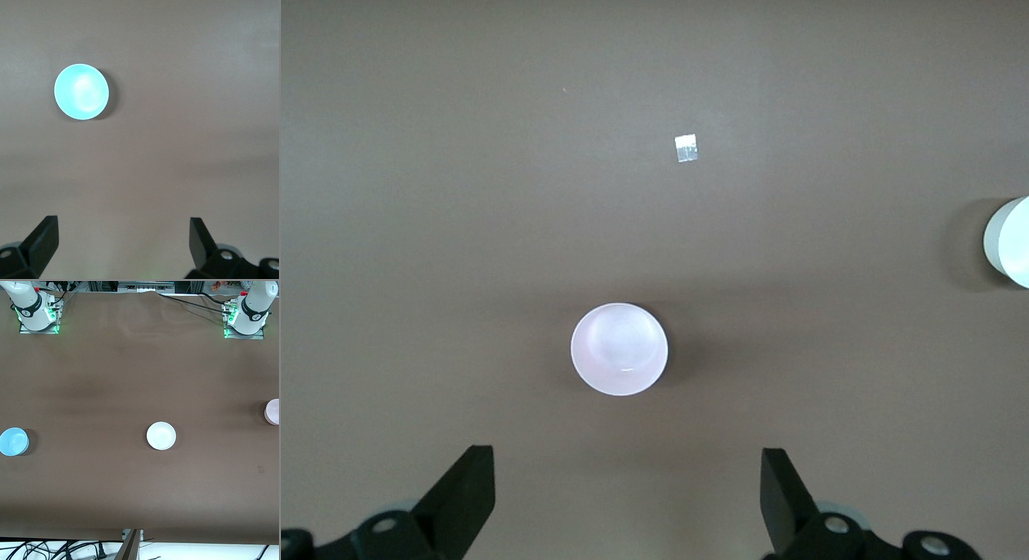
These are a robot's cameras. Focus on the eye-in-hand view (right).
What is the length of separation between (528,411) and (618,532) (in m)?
0.224

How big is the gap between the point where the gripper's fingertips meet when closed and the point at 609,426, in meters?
0.482

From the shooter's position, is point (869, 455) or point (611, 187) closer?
point (611, 187)

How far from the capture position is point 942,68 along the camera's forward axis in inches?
20.72

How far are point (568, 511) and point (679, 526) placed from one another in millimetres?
161

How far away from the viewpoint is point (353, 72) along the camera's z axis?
21.50 inches

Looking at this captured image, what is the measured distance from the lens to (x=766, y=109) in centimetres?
54.0

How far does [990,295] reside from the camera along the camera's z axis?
0.575 metres

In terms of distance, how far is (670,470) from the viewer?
24.94 inches

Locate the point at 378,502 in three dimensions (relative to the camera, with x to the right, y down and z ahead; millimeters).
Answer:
(-409, 318, 655)

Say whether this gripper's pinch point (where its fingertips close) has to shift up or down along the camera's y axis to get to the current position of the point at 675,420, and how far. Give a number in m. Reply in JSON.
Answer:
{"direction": "down", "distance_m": 0.123}

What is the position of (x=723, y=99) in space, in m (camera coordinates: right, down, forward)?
(0.077, -0.222, 0.540)

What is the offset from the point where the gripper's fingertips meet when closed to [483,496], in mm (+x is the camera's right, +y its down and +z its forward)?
(-45, 5, -22)

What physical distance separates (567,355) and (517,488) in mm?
217

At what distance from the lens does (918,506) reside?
632mm

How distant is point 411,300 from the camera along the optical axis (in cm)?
59.8

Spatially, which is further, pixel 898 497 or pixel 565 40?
pixel 898 497

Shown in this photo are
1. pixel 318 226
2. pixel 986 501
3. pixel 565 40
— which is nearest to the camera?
pixel 565 40

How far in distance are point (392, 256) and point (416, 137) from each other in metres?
0.156

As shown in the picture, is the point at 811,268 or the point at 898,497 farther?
the point at 898,497

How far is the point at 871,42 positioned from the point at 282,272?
2.610 ft

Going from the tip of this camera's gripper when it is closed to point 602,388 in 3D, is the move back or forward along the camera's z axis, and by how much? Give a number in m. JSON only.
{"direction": "forward", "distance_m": 0.412}

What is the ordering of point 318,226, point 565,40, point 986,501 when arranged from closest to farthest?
1. point 565,40
2. point 318,226
3. point 986,501

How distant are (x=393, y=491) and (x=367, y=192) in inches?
16.76

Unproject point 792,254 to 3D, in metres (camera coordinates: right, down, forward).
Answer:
(0.169, -0.040, 0.572)

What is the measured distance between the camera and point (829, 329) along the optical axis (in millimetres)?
589

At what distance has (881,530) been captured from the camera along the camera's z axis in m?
0.640
